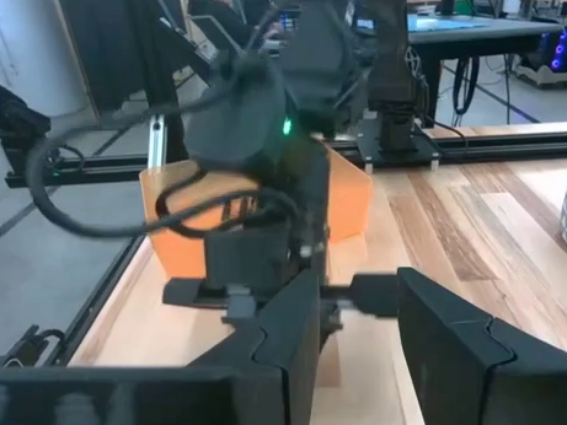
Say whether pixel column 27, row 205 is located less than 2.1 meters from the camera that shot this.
no

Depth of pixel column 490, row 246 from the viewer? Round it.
0.44 meters

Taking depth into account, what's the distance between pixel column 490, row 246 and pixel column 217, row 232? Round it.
0.34 meters

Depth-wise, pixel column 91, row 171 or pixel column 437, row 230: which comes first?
pixel column 437, row 230

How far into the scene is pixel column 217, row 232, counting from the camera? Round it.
0.24 meters

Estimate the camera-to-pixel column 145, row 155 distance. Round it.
0.72 meters

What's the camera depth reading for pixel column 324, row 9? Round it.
0.28 meters

